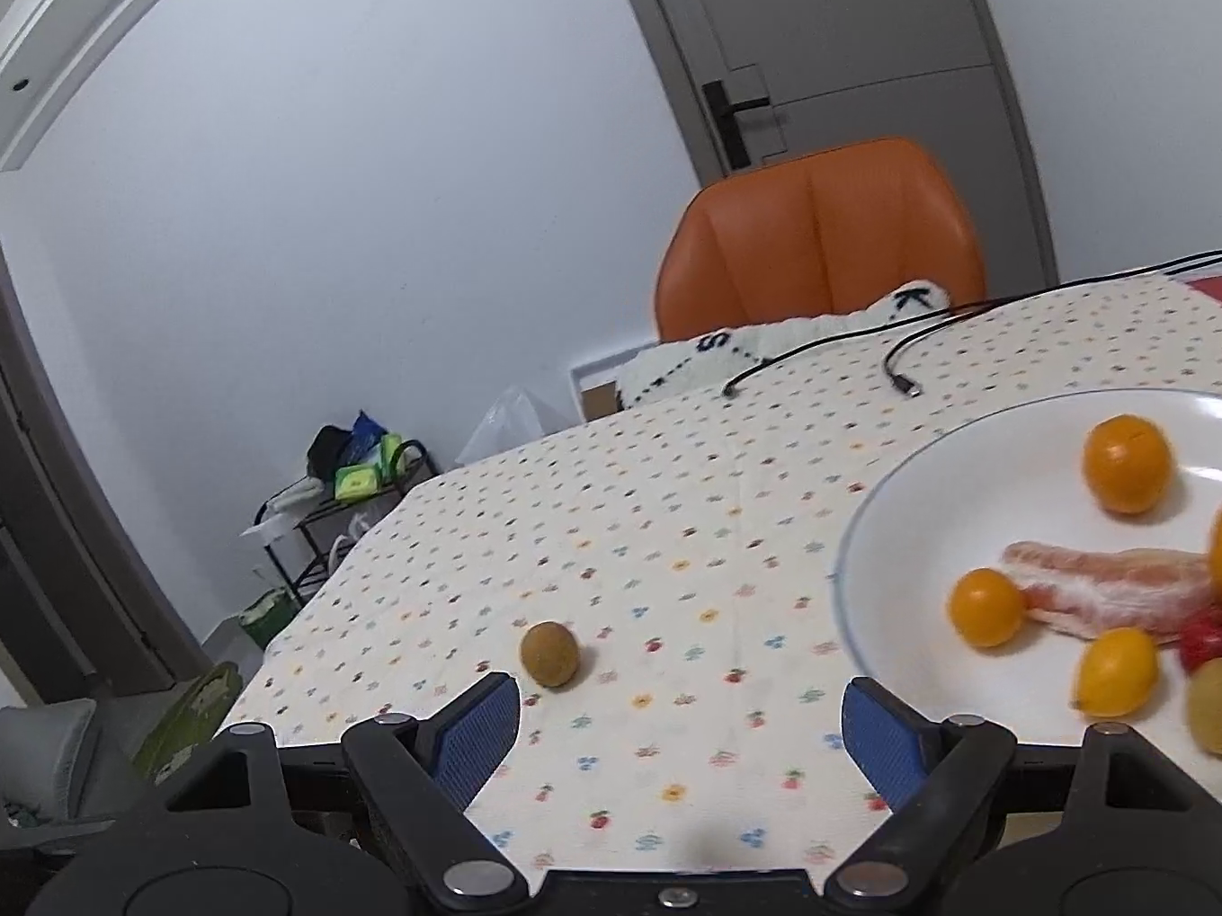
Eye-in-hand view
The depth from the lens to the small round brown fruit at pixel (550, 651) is 0.266 metres.
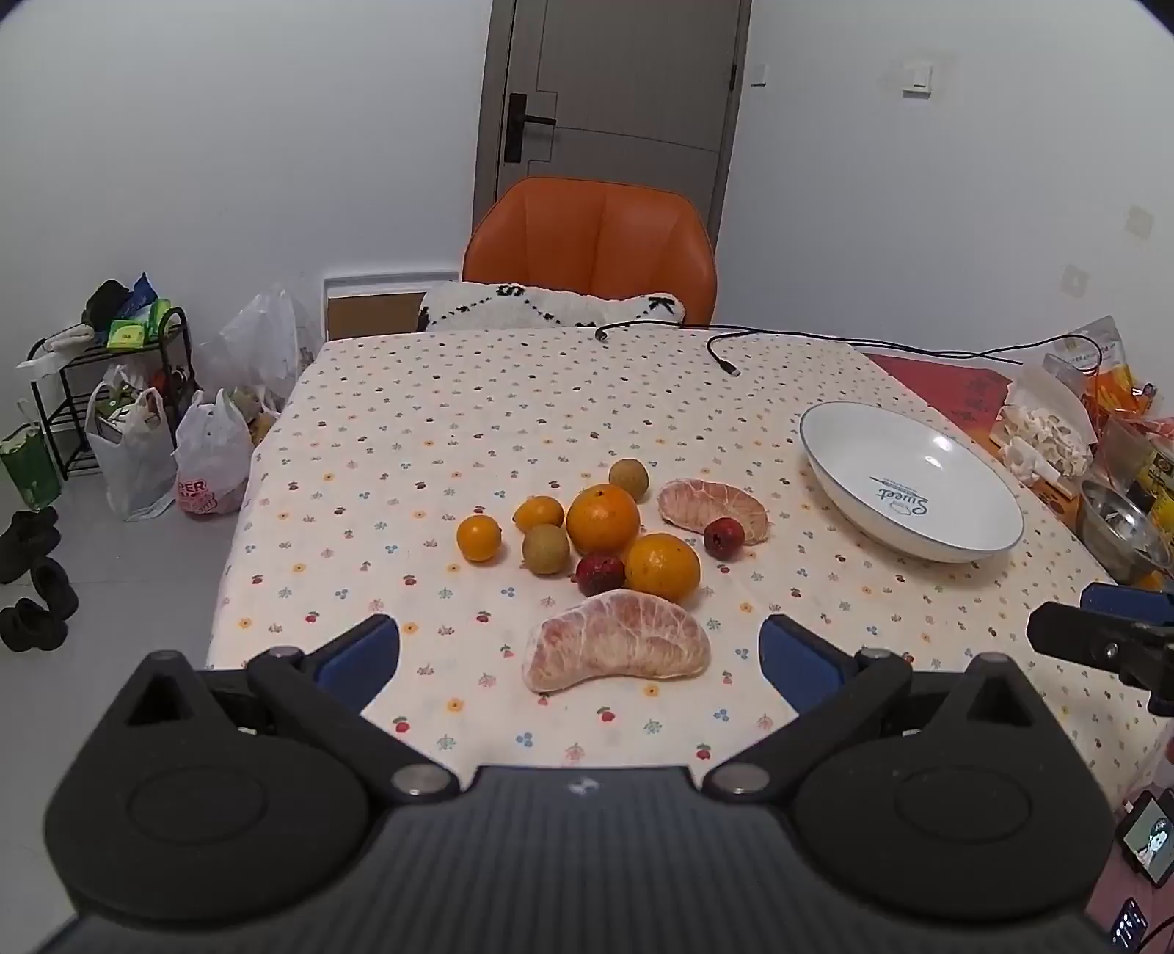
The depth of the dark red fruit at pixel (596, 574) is 0.274 metres.
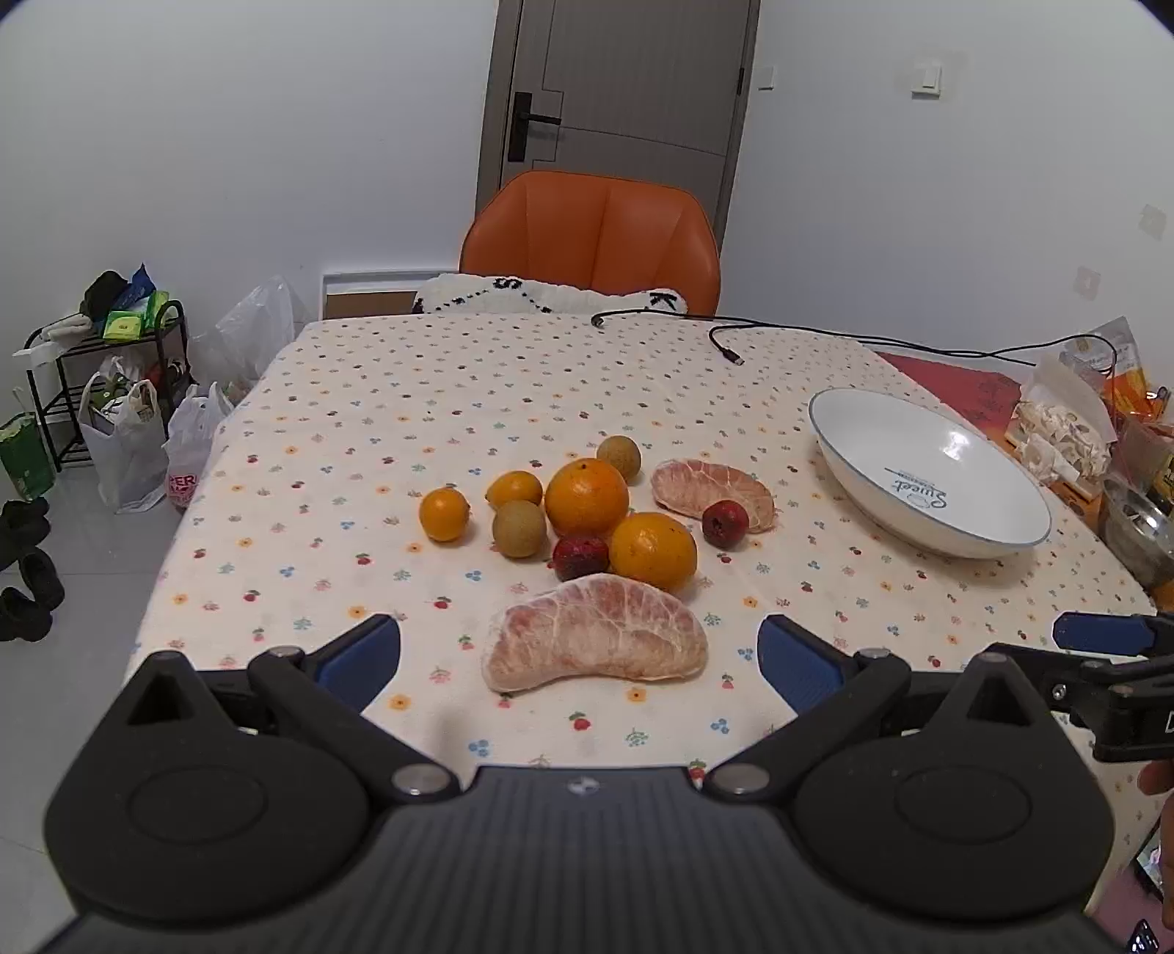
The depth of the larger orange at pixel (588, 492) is 0.254 metres.
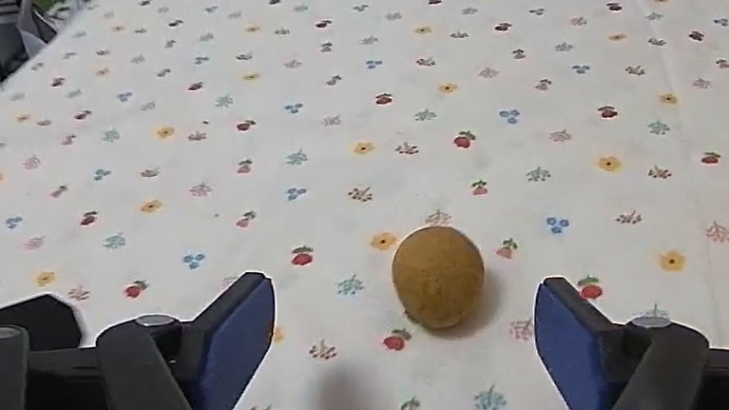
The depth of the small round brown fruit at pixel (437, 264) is 0.184 metres.
